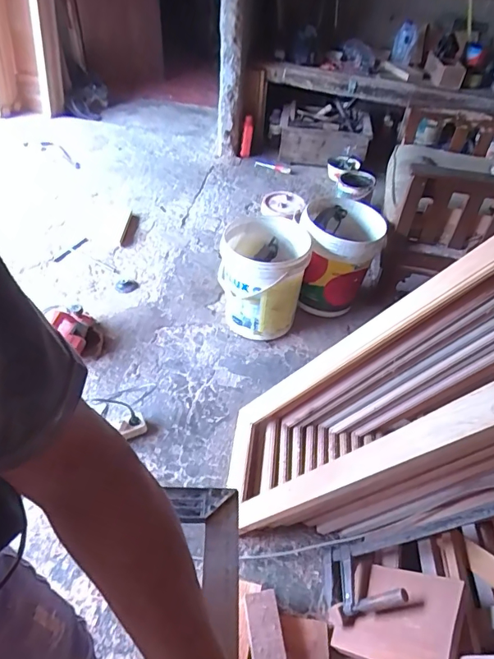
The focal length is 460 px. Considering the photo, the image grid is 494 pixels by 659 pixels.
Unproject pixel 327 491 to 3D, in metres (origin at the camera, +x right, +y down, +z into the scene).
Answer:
(0.172, 0.349, 0.988)

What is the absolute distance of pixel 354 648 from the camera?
1.01 m

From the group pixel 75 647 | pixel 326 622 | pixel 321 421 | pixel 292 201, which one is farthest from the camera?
pixel 292 201

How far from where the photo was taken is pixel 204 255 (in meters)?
2.06

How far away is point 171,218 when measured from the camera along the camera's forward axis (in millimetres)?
2216

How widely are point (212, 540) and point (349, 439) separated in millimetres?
944

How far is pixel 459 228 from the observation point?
1.67m

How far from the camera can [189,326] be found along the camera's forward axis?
1.75 meters

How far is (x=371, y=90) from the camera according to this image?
2.49m

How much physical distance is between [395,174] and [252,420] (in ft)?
3.73

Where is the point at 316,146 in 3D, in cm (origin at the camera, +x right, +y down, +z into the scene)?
(39.3, -103.4, 259.8)

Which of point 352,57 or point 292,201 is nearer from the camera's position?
point 292,201

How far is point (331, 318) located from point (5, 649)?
150.7 centimetres

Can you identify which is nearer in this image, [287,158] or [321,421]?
[321,421]

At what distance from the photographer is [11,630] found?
48.3 cm

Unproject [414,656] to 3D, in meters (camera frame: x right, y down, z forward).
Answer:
(0.333, 0.649, 0.910)

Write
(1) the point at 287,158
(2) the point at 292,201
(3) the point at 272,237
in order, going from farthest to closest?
(1) the point at 287,158
(2) the point at 292,201
(3) the point at 272,237

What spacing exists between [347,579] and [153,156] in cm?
232.9

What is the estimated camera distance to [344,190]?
2.19 metres

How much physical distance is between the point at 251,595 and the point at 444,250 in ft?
4.39

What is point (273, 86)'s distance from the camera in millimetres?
2392

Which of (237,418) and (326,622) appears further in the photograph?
(237,418)

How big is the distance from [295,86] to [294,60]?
0.13 meters
